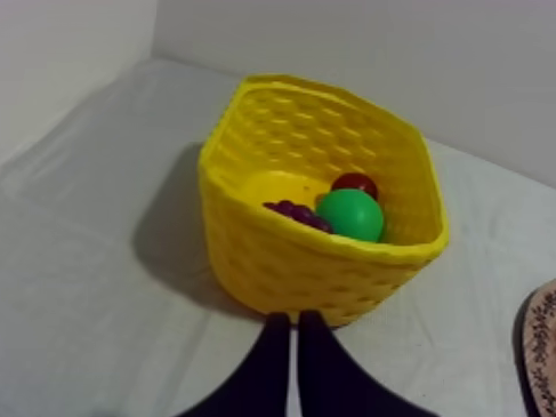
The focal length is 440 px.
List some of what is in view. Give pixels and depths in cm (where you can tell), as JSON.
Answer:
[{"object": "small red fruit", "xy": [354, 183]}, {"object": "round green fruit", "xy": [349, 215], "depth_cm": 35.1}, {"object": "yellow basket", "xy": [300, 265], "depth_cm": 26.3}]

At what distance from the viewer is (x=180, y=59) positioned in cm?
64.8

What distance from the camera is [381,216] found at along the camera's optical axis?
1.208ft

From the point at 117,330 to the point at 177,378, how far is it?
0.183 feet

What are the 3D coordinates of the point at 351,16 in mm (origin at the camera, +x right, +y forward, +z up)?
(97, 548, 258)

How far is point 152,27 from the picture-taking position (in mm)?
622

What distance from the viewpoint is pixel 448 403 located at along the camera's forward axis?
0.27m

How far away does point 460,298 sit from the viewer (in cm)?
35.3

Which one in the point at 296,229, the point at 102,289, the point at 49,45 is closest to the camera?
the point at 296,229

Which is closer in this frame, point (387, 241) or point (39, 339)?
point (39, 339)

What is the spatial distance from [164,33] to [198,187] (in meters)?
0.35

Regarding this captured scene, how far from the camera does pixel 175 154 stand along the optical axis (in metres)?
0.45

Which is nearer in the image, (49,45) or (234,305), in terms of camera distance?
(234,305)

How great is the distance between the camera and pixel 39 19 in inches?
15.07

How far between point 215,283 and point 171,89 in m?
0.34

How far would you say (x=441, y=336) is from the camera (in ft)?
1.04

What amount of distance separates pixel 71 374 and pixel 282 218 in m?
0.17

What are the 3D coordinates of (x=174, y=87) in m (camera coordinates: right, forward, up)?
(-0.142, 0.576, 0.165)
